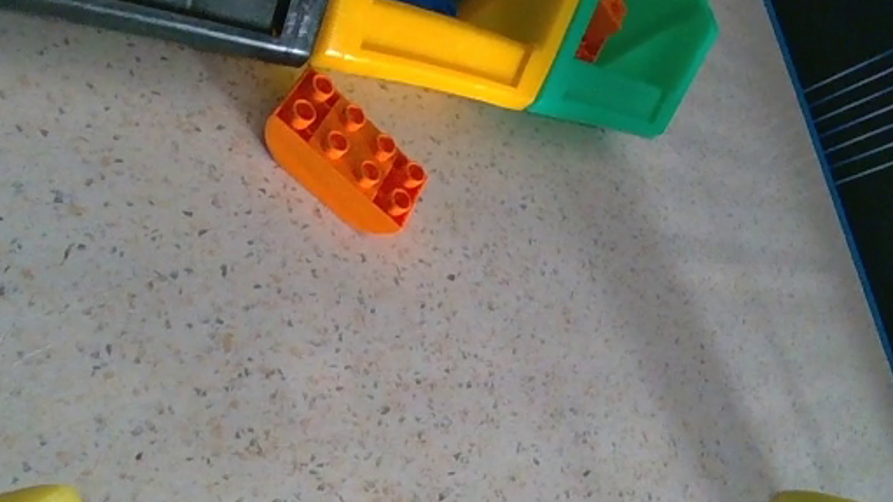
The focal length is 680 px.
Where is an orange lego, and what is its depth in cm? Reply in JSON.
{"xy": [320, 135], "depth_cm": 24.6}
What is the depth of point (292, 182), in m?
0.26
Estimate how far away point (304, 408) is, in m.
0.23
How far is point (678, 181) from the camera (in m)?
0.46
